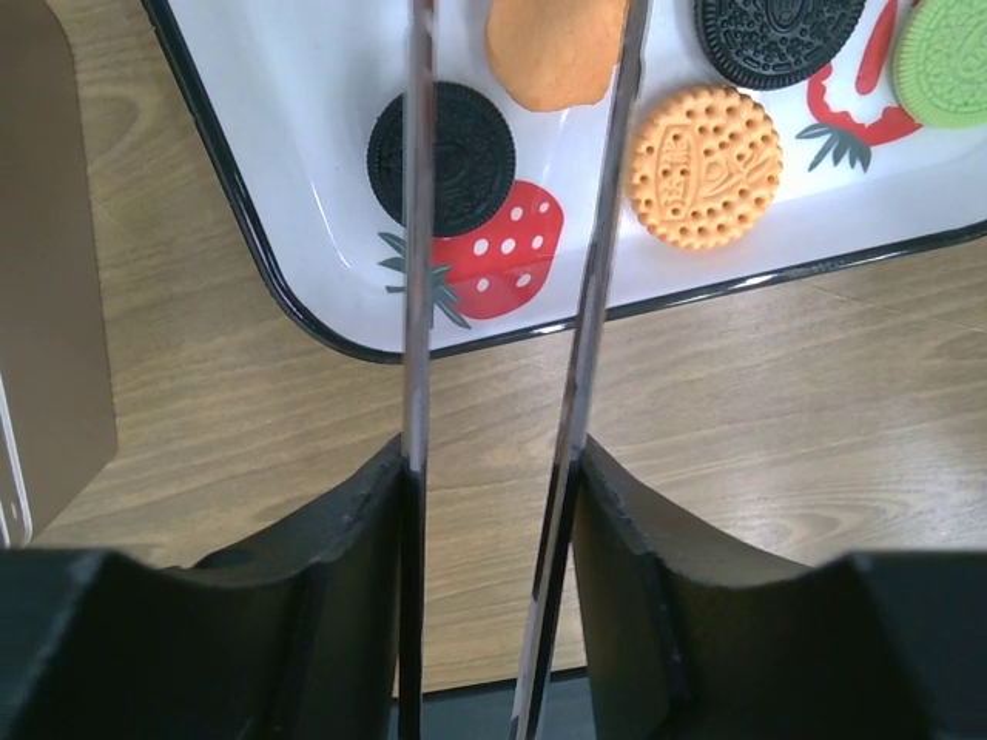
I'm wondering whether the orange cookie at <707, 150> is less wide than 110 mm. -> yep
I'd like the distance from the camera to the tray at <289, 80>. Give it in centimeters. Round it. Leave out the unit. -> 18
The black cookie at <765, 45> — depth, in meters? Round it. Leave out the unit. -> 0.17
